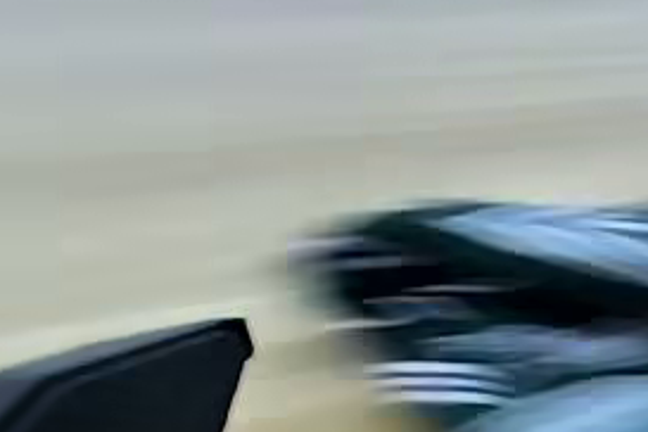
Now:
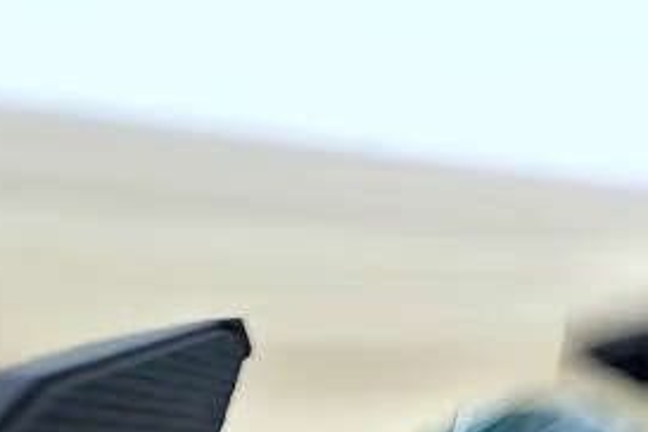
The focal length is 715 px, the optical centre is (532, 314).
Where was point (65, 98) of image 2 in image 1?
out of view
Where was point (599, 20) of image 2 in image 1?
out of view
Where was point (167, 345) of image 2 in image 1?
on the gripper
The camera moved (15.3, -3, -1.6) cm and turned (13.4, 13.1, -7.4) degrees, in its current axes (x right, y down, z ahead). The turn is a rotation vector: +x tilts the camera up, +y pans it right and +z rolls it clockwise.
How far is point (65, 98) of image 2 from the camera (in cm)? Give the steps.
Match in image 1: out of view, so can't triangulate
Estimated depth ≈ 59.0 cm
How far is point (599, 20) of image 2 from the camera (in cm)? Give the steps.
Match in image 1: out of view, so can't triangulate
Estimated depth ≈ 74.6 cm
